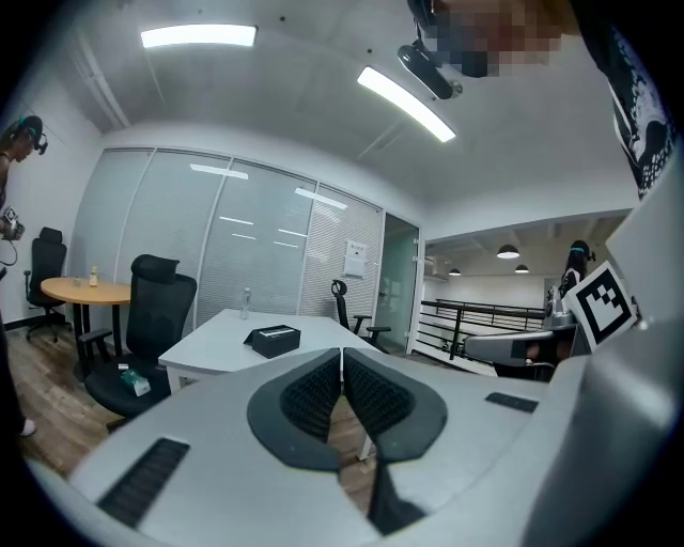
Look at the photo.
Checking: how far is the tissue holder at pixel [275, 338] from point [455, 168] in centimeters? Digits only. 367
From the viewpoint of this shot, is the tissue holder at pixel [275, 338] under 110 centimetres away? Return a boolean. true
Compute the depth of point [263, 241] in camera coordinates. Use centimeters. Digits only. 163
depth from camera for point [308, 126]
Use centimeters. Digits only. 190
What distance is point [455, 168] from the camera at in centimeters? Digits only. 230
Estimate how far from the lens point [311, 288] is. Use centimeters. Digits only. 184
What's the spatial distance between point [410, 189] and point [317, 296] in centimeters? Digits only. 257
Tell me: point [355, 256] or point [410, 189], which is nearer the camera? point [355, 256]
